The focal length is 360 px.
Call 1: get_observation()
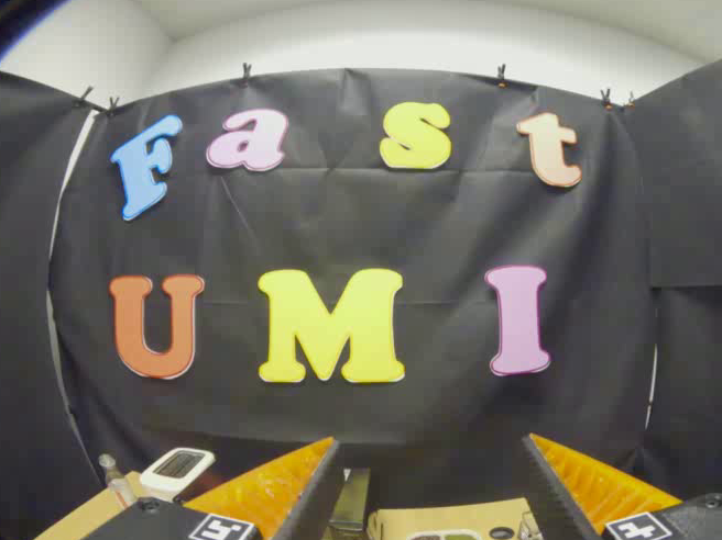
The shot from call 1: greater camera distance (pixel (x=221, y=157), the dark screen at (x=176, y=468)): Pixel (x=221, y=157)
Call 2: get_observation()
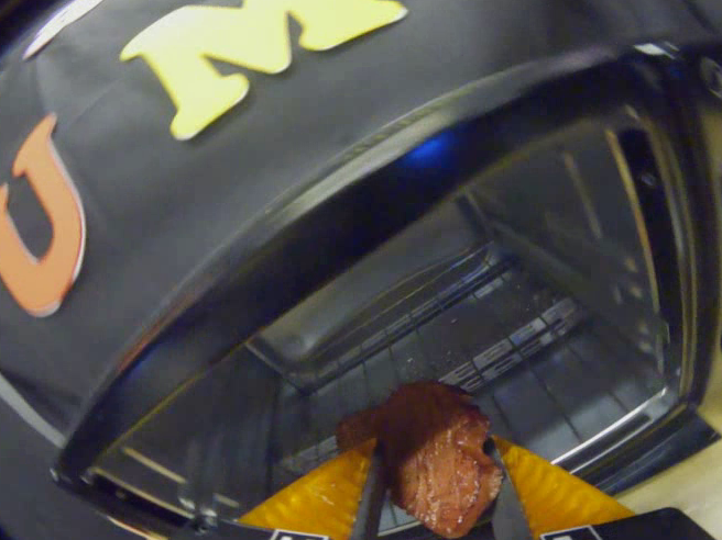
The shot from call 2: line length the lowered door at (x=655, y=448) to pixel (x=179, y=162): 56cm
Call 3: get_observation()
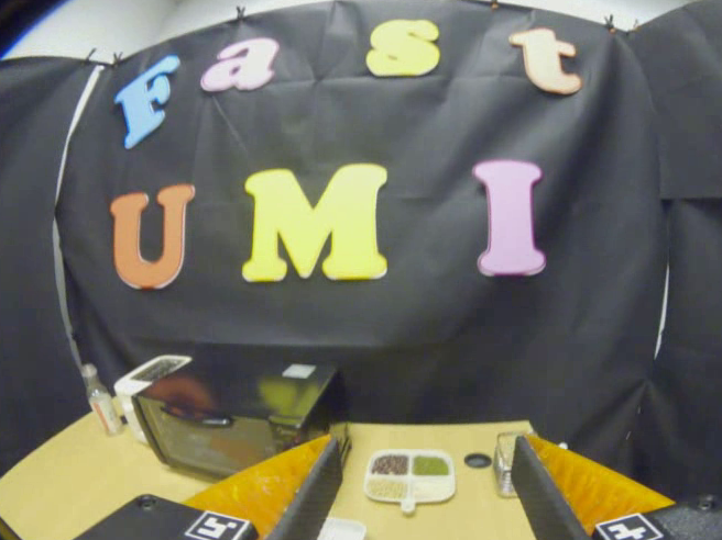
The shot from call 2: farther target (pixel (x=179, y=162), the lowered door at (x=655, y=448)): Pixel (x=179, y=162)
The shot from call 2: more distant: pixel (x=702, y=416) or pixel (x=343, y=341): Pixel (x=343, y=341)
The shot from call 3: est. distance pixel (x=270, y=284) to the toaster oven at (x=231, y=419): 45cm
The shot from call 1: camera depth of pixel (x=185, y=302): 84cm
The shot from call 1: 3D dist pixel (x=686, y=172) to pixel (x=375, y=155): 85cm
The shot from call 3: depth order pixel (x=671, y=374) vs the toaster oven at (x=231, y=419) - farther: Pixel (x=671, y=374)
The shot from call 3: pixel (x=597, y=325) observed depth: 72cm
